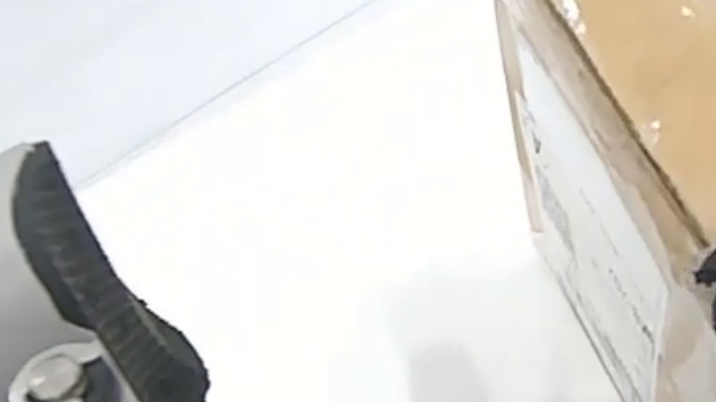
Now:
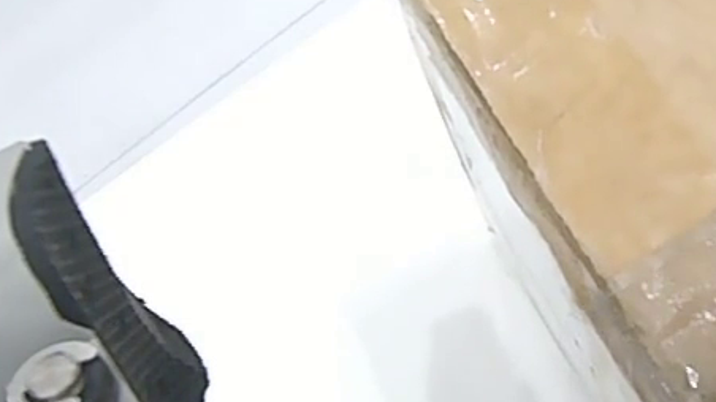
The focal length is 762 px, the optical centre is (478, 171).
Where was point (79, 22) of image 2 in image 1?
[109, 12]
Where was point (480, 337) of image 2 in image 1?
[513, 337]
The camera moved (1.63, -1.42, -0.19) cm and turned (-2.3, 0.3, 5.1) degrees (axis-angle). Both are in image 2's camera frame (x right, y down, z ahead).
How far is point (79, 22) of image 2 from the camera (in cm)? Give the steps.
Same point in image 1: (109, 12)
Lens distortion: too large to triangulate
Depth ≈ 134.8 cm
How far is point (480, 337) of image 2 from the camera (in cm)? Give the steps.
Same point in image 1: (513, 337)
Lens distortion: small
With the camera's turn undone = (513, 337) rotated by (2.3, -0.3, -5.1) degrees = (522, 302)
Disparity in x = 522 − 480 = 42 px
Pixels from centre = 522 − 478 = 44 px
Depth = (focal length × move right − pixels from centre × move ahead) / disparity = (762 × 1.63 − 44 × (-0.19)) / 42 = (1242.06 − (-8.36)) / 42 = 1250.42 / 42 = 29.8 cm
